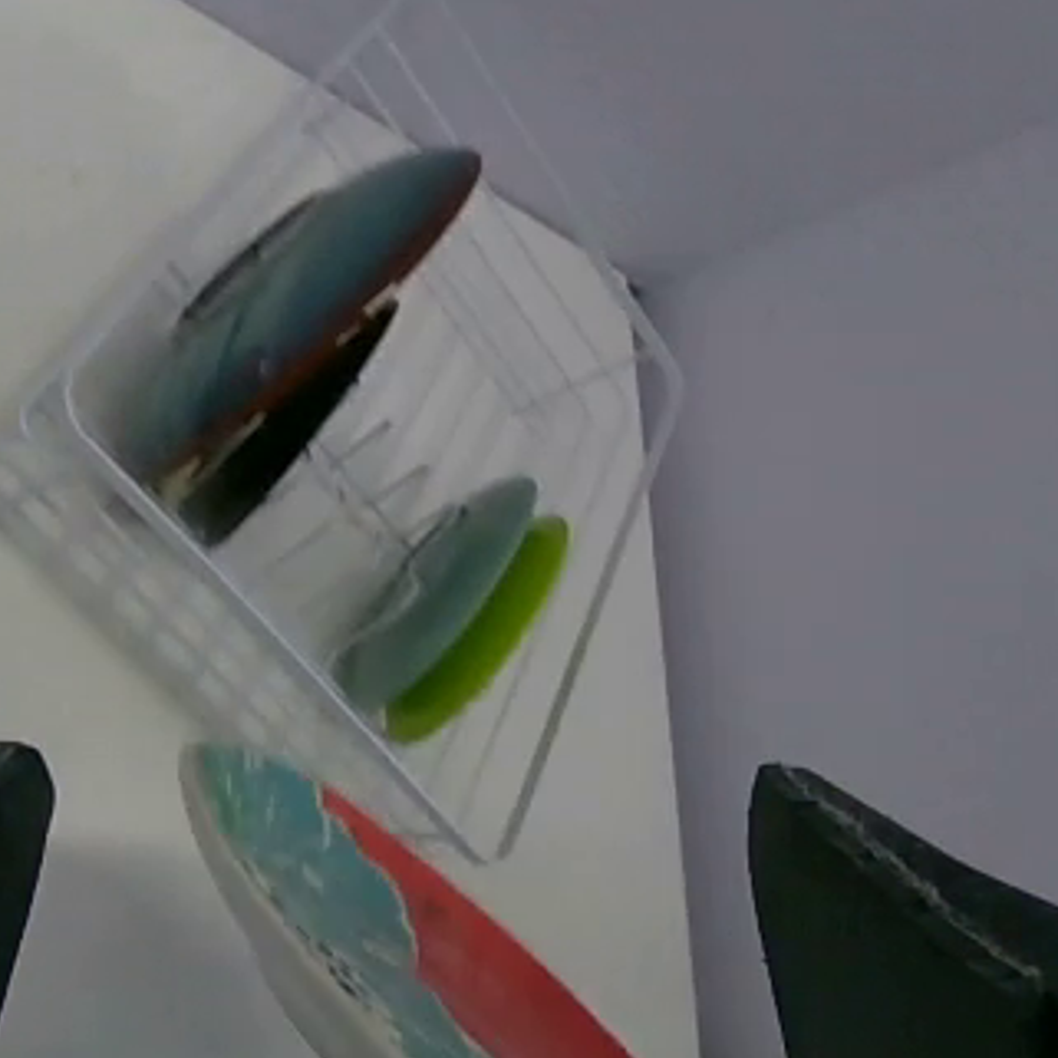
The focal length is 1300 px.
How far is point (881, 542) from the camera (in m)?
0.935
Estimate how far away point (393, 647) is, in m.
0.643
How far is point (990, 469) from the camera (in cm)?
89.0
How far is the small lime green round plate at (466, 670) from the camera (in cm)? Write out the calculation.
Physical size: about 13.4 cm
Edges: (404, 739), (568, 533)
Apparent size = sqrt((568 - 404)^2 + (739 - 533)^2) = 263 px
Depth = focal length * physical size / apparent size = 1300 * 13.4 / 263 = 66.2 cm
